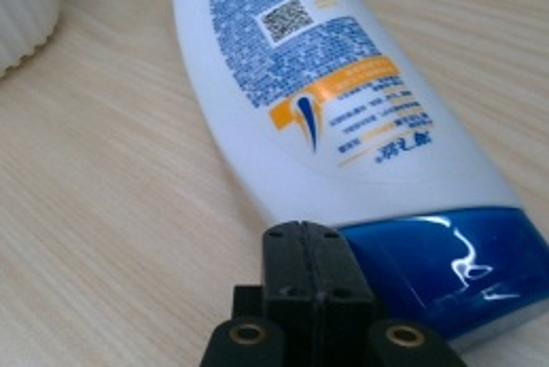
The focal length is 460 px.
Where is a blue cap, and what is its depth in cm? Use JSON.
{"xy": [461, 266], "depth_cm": 9.5}
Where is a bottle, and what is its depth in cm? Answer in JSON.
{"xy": [355, 158], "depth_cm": 10.9}
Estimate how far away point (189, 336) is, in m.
0.129
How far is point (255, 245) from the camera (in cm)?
13.9
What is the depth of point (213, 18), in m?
0.140
